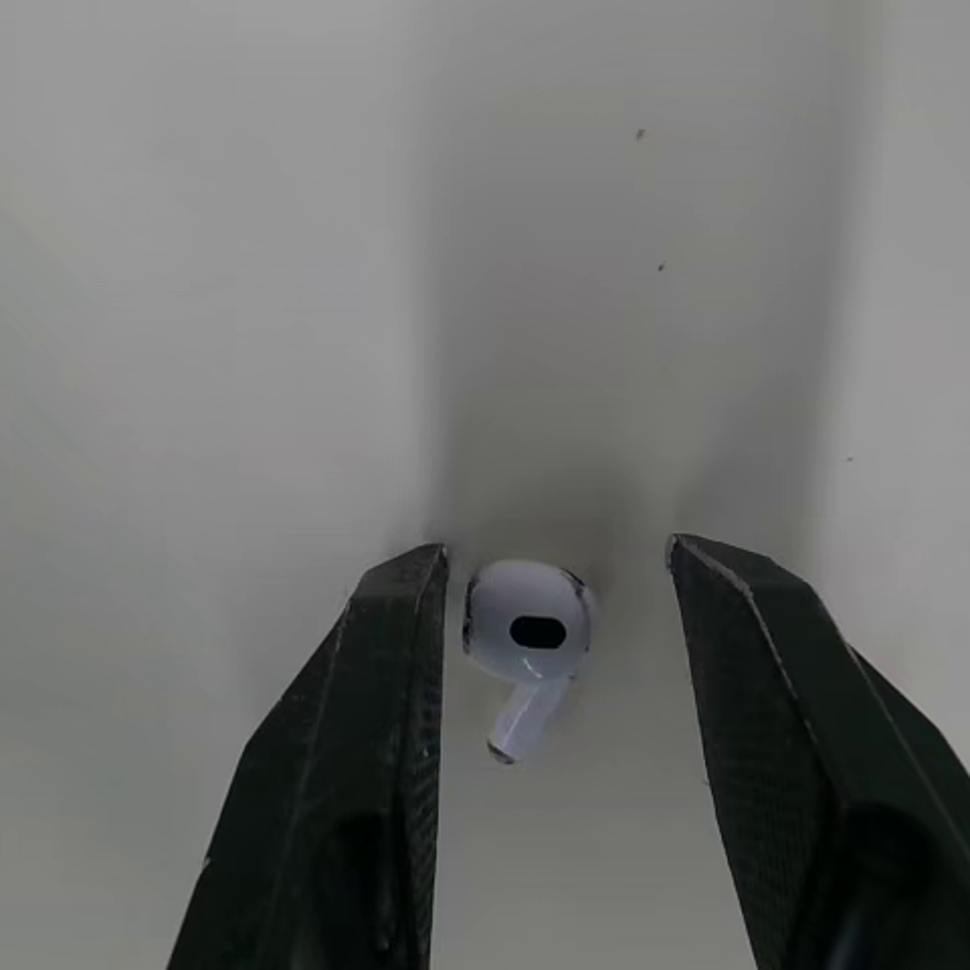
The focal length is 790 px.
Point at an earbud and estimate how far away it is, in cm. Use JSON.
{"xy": [528, 611], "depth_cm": 10.6}
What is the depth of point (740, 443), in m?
0.102
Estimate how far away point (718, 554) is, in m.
0.085
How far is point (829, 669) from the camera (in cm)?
6.7
